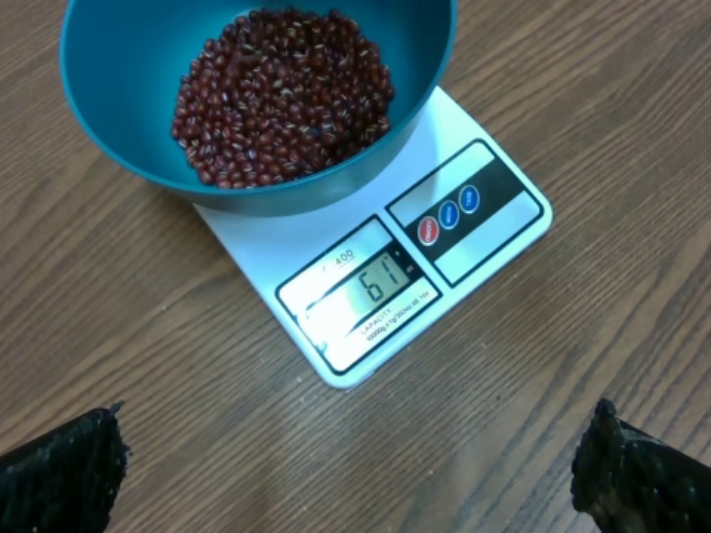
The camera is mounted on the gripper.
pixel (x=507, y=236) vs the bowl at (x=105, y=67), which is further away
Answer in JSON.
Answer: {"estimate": "pixel (x=507, y=236)"}
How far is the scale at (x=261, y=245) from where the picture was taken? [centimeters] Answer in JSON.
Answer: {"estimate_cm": 25.5}
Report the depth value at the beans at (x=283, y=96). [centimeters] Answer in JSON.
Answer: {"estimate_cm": 25.2}
